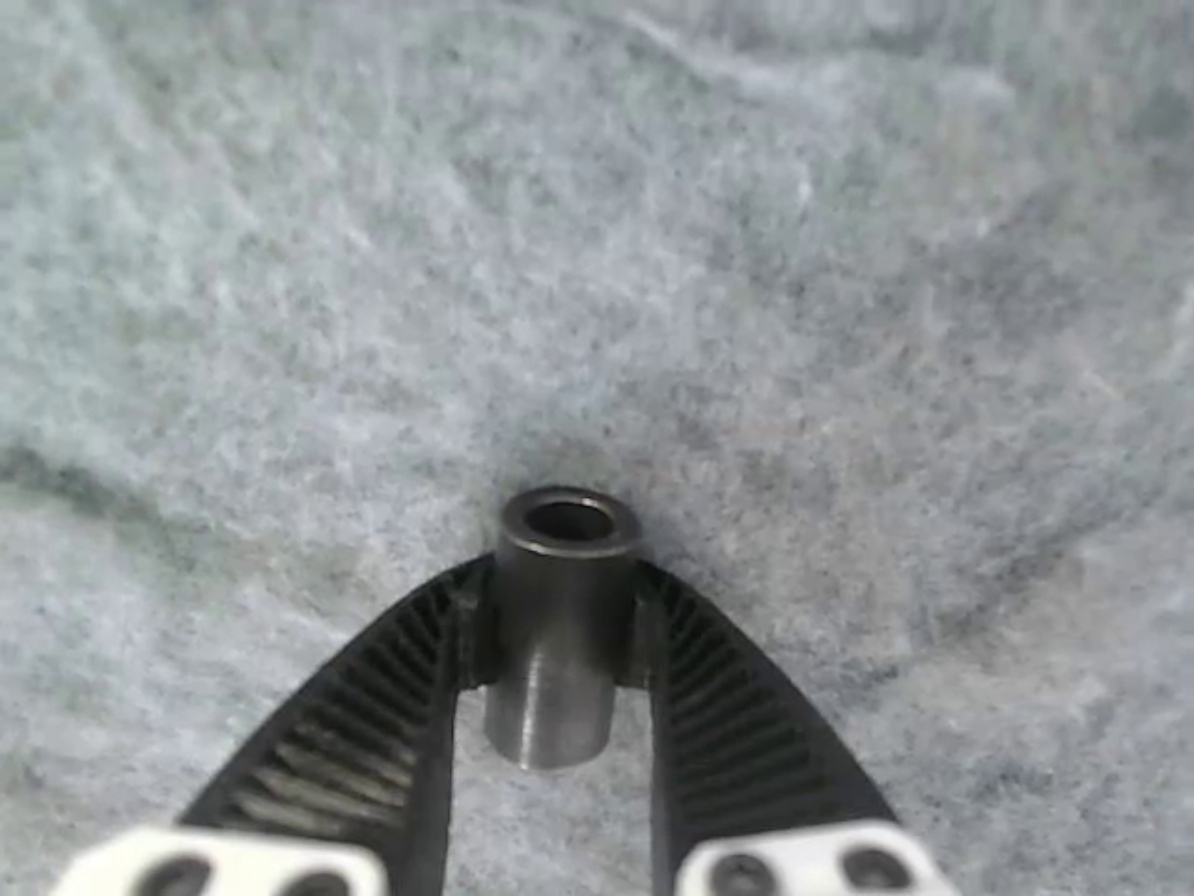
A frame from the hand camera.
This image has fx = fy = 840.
how long the held sleeve at (558, 644) in real life
In m, please. Number only.
Answer:
0.038
What's the minimum gripper opening that fits around the held sleeve at (558, 644)? In m, please. Number only.
Answer:
0.019
In this picture, how far from the camera is the held sleeve at (558, 644)? In m, please. Number only.
Answer:
0.105
